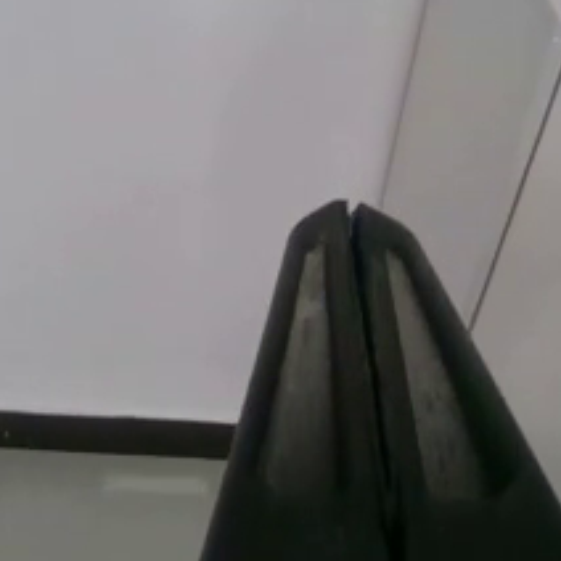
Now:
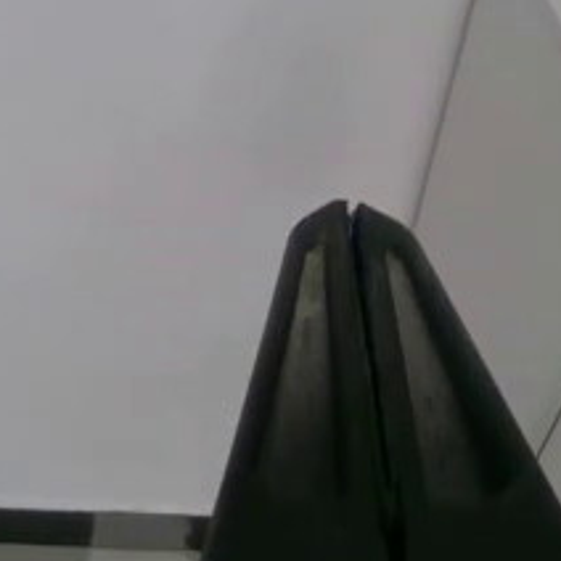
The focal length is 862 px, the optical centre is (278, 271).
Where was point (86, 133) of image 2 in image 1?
[111, 47]
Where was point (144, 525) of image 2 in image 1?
[158, 431]
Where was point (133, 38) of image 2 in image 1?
out of view
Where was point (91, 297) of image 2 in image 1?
[113, 203]
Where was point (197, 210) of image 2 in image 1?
[207, 120]
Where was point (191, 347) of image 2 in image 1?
[201, 253]
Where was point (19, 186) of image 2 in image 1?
[52, 97]
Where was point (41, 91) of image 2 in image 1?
[73, 8]
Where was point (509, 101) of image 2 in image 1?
out of view
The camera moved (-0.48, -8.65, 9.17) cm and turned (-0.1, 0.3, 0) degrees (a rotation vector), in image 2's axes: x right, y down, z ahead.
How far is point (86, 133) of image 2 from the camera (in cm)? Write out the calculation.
In image 1: (111, 47)
Lens distortion: small
With the camera's turn undone = (111, 47) rotated by (0.1, -0.3, 0) degrees = (106, 45)
Parallax in y = 45 − 133 = -88 px
Pixels from centre = 45 − 271 = -226 px
Depth = (focal length × move down − pixels from centre × move ahead) ÷ parallax = (862 × (-8.65) − (-226) × 9.17) ÷ (-88) = (-7456.3 − (-2072.42)) ÷ (-88) = -5383.88 ÷ (-88) = 61.2 cm
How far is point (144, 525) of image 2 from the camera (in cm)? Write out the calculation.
In image 1: (158, 431)
Lens distortion: small
With the camera's turn undone = (158, 431) rotated by (0.1, -0.3, 0) degrees = (153, 430)
Parallax in y = 430 − 525 = -95 px
Pixels from centre = 430 − 271 = 159 px
Depth = (focal length × move down − pixels from centre × move ahead) ÷ parallax = (862 × (-8.65) − 159 × 9.17) ÷ (-95) = (-7456.3 − 1458.03) ÷ (-95) = -8914.33 ÷ (-95) = 93.8 cm
